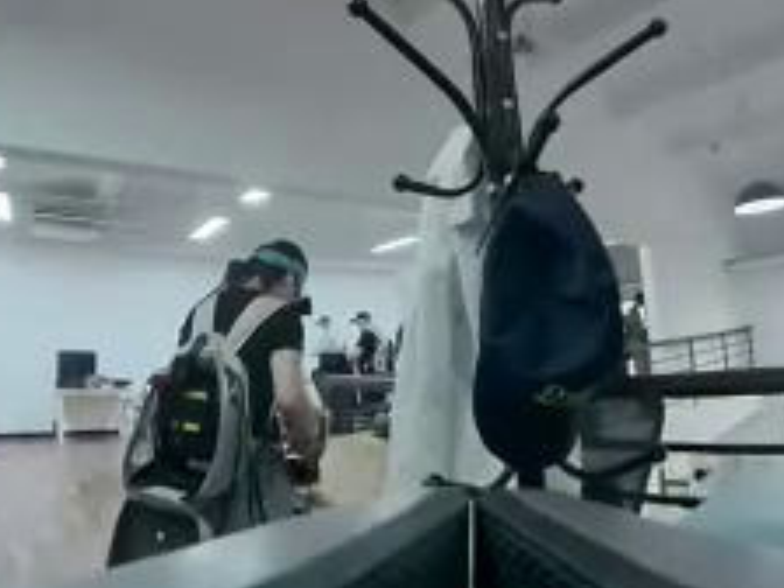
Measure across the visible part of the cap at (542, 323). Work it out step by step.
Actual span: about 12.6 cm
Edges: (481, 320), (621, 329)
Span in the image = sqrt((621 - 481)^2 + (329 - 320)^2) = 140 px
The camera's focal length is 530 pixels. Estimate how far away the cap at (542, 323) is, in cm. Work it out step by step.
Distance from the camera = focal length * actual span / span in the image = 530 * 12.6 / 140 = 47.7 cm
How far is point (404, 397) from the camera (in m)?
0.763
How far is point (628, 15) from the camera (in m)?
4.110
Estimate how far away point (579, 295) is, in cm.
45.5
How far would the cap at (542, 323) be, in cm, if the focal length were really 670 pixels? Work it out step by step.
Distance from the camera = focal length * actual span / span in the image = 670 * 12.6 / 140 = 60.3 cm
